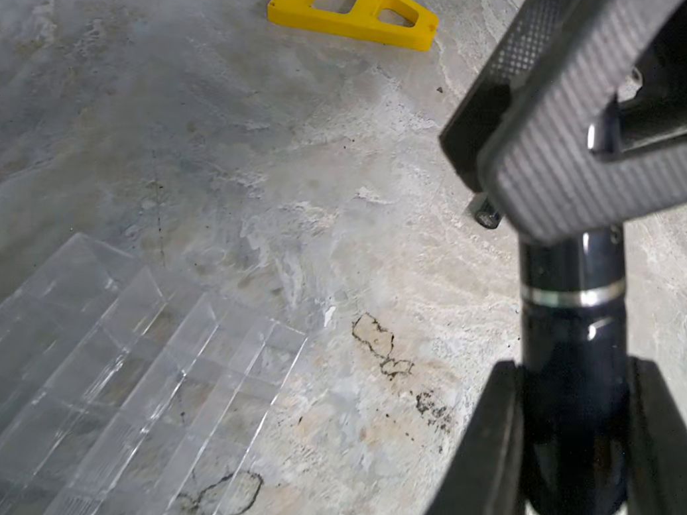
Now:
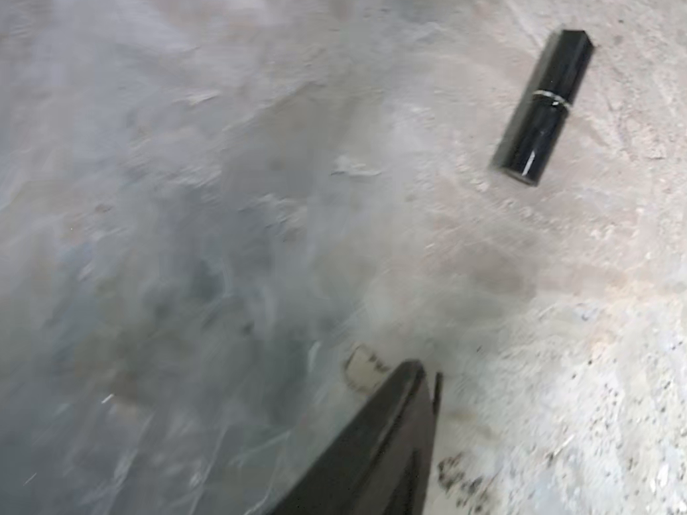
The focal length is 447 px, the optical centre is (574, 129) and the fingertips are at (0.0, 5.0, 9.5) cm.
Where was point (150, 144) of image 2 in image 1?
[207, 148]
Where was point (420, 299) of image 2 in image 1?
[412, 288]
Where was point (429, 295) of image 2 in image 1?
[418, 285]
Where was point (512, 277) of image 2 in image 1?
[474, 282]
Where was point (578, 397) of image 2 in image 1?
[511, 359]
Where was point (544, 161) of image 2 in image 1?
[501, 216]
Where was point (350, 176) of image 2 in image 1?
[368, 201]
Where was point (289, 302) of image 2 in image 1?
[314, 277]
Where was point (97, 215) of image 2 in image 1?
[150, 190]
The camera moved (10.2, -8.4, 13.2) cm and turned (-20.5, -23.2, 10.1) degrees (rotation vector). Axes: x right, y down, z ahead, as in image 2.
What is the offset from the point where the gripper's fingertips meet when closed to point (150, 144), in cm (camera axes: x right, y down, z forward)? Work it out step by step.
Same point in image 1: (207, 148)
Lens distortion: small
With the camera's turn undone = (207, 148) rotated by (20.5, 23.2, -10.1) degrees = (434, 35)
Shift in x = 434 − 150 = 284 px
Pixels from centre = 434 − 574 = -140 px
Depth = (focal length × move right − pixels from centre × move ahead) ÷ shift = (447 × 10.2 − (-140) × 13.2) ÷ 284 = (4559.4 − (-1848)) ÷ 284 = 6407.4 ÷ 284 = 22.6 cm
Right of the camera = (x − centre x) × depth ÷ focal length = (150 − 574) × 22.6 ÷ 447 = -21.4 cm
Down from the camera = (y − centre y) × depth ÷ focal length = (144 − 129) × 22.6 ÷ 447 = 0.8 cm
From the fingertips = (right, down, depth) − fingertips = (-21.4, 0.8, 22.6) − (0.0, 5.0, 9.5) = (-21.4, -4.2, 13.1) cm
Between the fingers? no
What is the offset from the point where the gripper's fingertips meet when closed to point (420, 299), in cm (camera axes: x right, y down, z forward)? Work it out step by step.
Same point in image 1: (412, 288)
Lens distortion: small
With the camera's turn undone = (412, 288) rotated by (20.5, 23.2, -10.1) degrees = (618, 125)
Shift in x = 618 − 420 = 198 px
Pixels from centre = 618 − 574 = 44 px
Depth = (focal length × move right − pixels from centre × move ahead) ÷ shift = (447 × 10.2 − 44 × 13.2) ÷ 198 = (4559.4 − 580.8) ÷ 198 = 3978.6 ÷ 198 = 20.1 cm
Right of the camera ≈ -6.9 cm
Down from the camera ≈ 7.2 cm
From the fingertips = (right, down, depth) − fingertips = (-6.9, 7.2, 20.1) − (0.0, 5.0, 9.5) = (-6.9, 2.2, 10.6) cm
Between the fingers? no
